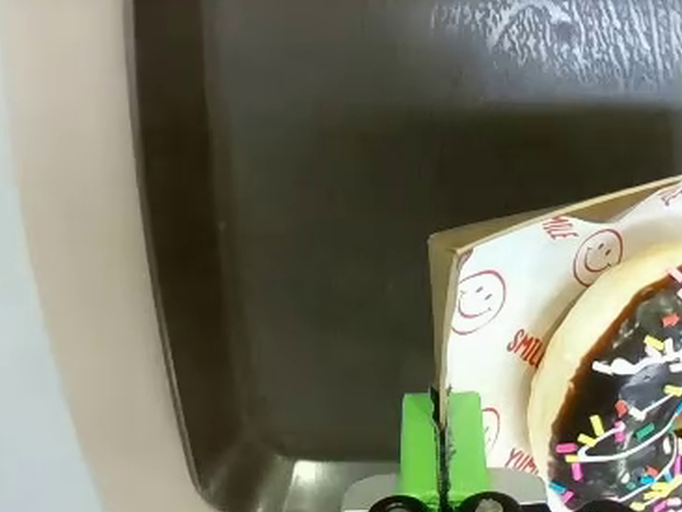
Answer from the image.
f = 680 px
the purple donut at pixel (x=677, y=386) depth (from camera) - 0.148 meters
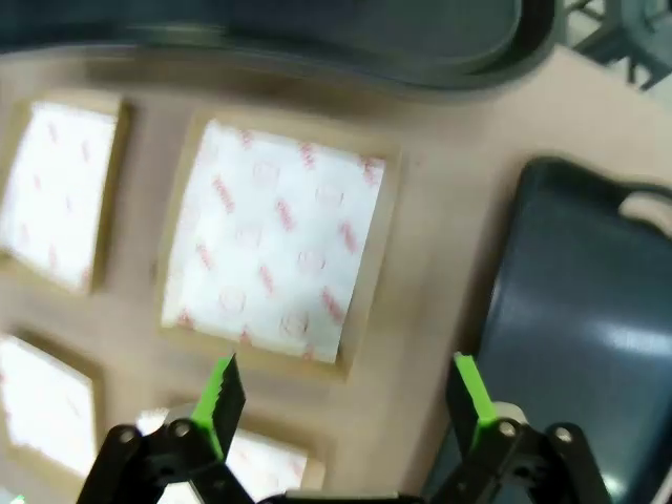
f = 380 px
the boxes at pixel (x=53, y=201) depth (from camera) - 0.251 meters
